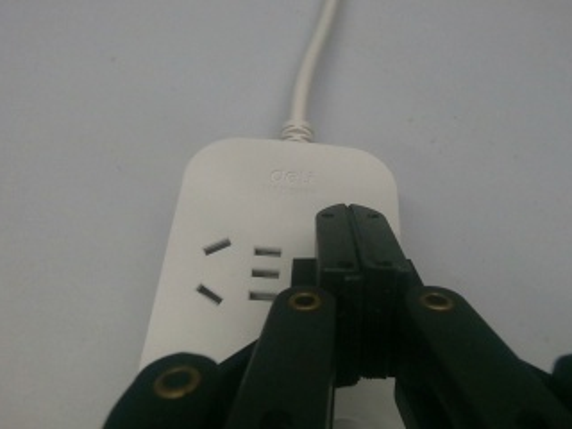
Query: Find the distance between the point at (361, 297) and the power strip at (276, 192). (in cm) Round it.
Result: 6 centimetres
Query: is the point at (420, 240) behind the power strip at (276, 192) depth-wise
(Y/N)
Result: Y
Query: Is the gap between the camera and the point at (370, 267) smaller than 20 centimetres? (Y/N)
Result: Y
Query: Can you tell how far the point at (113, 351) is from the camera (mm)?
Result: 127 millimetres
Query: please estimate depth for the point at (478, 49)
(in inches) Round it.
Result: 8 inches
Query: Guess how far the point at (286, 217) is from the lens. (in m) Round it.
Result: 0.12 metres
